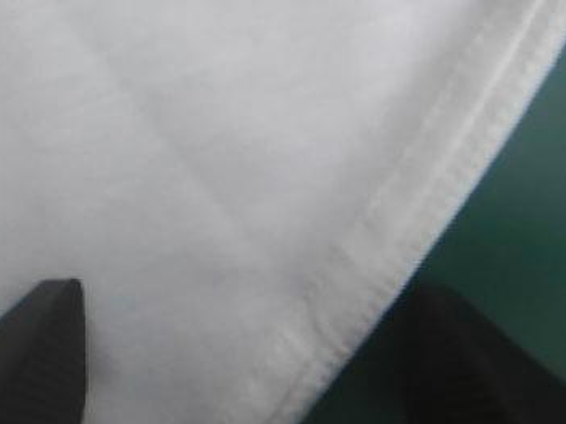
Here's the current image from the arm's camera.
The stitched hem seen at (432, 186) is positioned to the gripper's right.
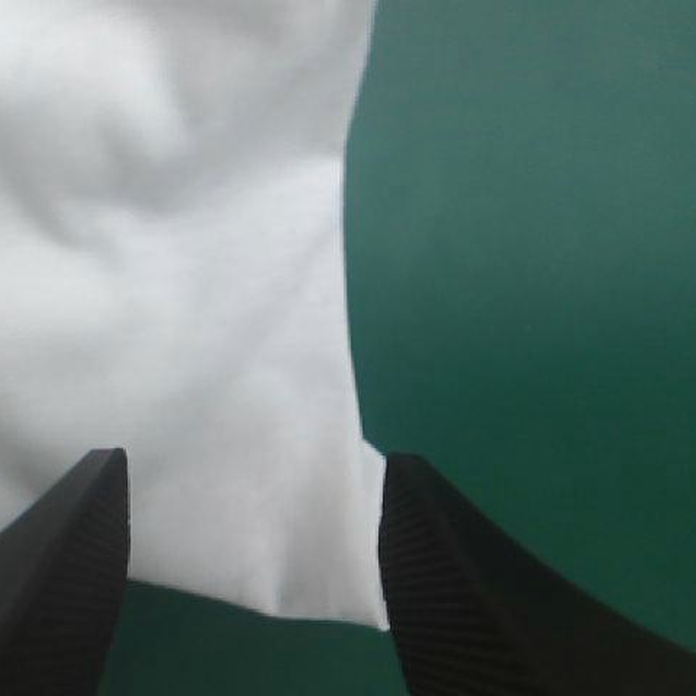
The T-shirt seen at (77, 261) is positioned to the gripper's left.
